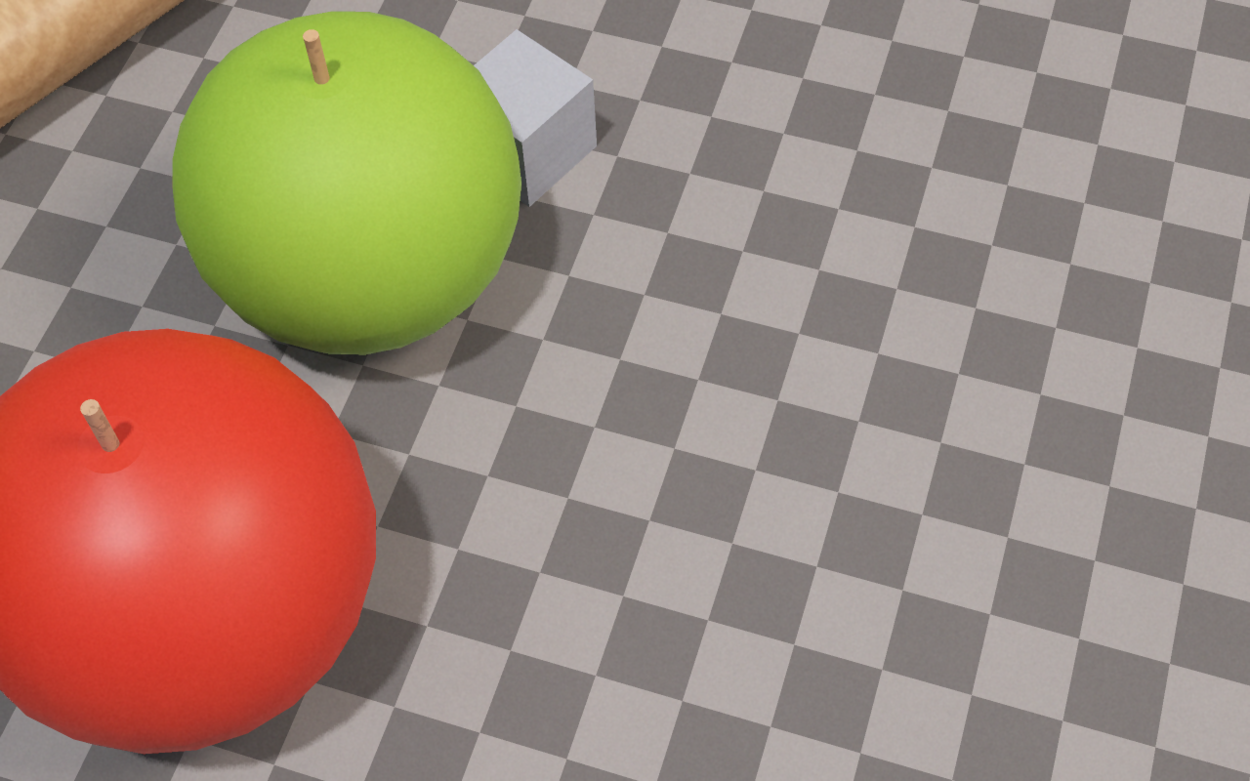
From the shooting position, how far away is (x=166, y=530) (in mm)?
239

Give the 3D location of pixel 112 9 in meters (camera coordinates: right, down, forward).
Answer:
(-0.101, -0.075, 0.343)

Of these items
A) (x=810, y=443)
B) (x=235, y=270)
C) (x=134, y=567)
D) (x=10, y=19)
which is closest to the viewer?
(x=134, y=567)

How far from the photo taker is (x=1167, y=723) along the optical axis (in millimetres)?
281

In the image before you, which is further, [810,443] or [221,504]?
[810,443]

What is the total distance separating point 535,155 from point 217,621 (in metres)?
0.121

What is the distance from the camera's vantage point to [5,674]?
24.7 cm

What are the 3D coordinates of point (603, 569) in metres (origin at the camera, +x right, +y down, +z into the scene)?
(-0.004, 0.031, 0.297)

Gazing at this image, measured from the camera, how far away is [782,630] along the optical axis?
291 mm

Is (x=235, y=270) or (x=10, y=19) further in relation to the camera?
(x=10, y=19)

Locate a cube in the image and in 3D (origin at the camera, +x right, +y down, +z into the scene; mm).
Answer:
(541, 110), at (-16, -52, 324)

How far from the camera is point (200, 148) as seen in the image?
0.936 feet

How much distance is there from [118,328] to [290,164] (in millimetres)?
67

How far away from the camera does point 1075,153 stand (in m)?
0.341

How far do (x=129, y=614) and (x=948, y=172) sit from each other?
0.593ft

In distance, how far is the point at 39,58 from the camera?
337 millimetres

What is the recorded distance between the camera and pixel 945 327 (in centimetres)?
32.1

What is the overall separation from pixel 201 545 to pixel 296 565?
14mm
